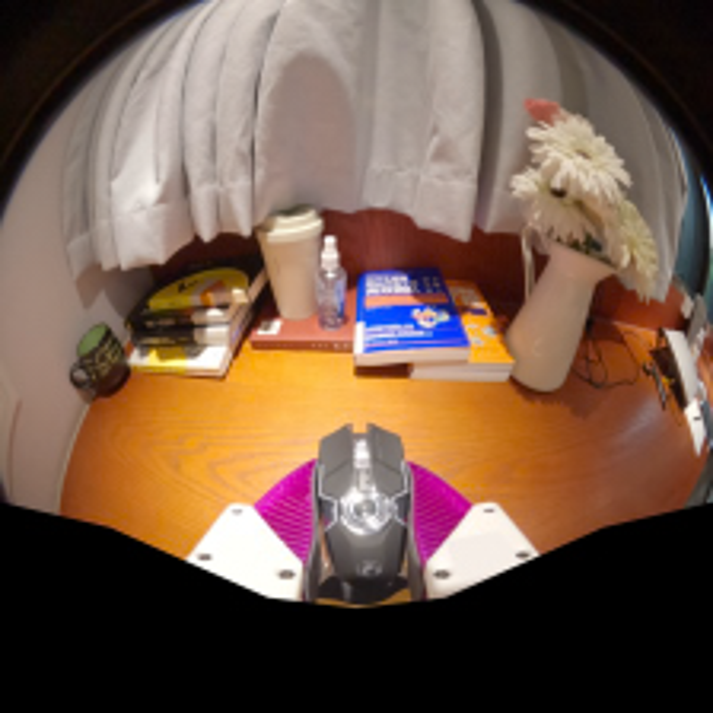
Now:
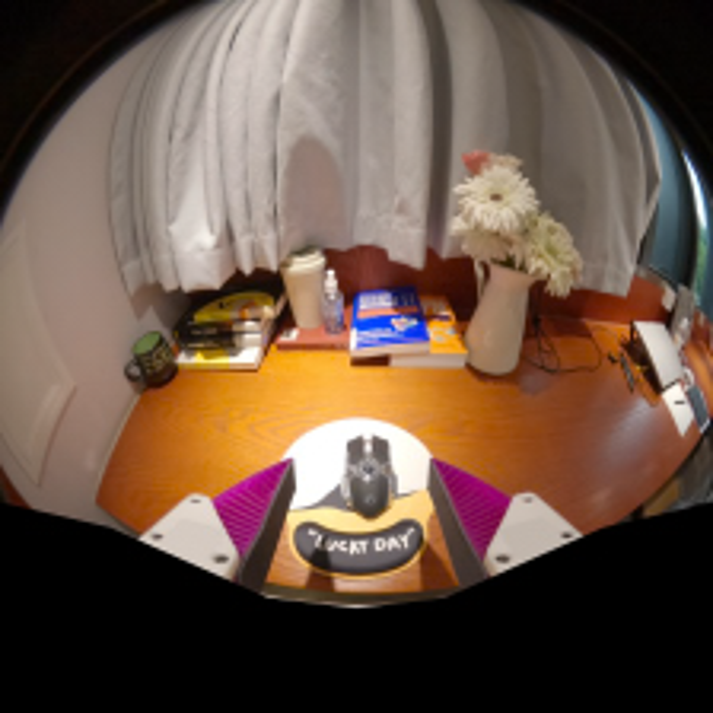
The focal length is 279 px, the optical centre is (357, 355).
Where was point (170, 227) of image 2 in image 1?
[112, 183]
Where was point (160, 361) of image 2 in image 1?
[105, 363]
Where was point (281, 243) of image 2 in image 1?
[258, 196]
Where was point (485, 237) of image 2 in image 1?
[566, 205]
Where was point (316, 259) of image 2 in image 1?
[310, 221]
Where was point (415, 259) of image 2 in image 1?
[459, 225]
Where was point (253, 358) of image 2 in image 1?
[217, 360]
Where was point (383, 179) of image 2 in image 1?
[407, 124]
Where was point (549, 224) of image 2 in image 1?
[630, 207]
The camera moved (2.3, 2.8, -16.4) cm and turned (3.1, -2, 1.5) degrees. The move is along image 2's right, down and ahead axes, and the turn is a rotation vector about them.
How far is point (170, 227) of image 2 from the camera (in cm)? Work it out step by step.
Match in image 1: (112, 183)
Lens distortion: too large to triangulate
Estimated depth ≈ 35.9 cm
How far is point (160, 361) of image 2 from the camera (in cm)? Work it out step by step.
Match in image 1: (105, 363)
Lens distortion: too large to triangulate
Estimated depth ≈ 48.0 cm
